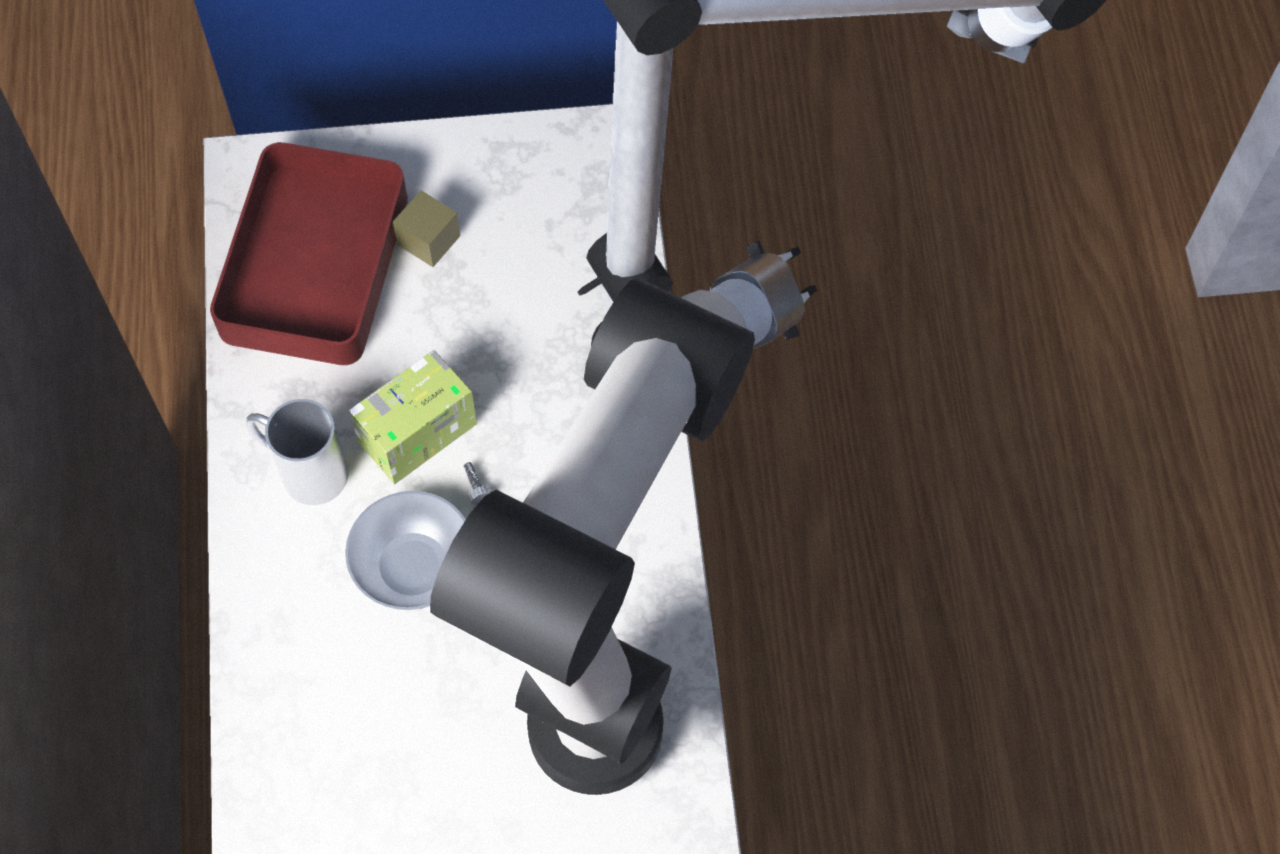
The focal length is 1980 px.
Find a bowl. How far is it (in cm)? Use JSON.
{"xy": [401, 547], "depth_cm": 206.0}
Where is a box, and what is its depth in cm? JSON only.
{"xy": [414, 416], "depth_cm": 203.8}
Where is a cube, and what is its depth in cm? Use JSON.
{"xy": [427, 228], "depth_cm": 217.1}
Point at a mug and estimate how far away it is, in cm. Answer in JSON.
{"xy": [299, 440], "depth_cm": 208.7}
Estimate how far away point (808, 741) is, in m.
2.847
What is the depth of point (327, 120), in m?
2.618
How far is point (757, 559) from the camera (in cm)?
296.6
